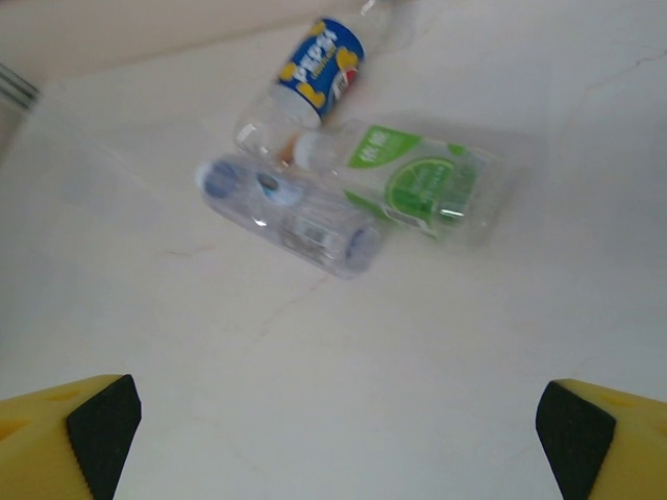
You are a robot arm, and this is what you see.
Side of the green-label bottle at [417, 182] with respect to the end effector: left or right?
right
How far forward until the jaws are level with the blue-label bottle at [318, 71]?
31.3 centimeters
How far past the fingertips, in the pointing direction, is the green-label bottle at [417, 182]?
18.7 centimeters
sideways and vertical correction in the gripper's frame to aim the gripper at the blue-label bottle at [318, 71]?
1.6 centimeters left and 5.2 centimeters up
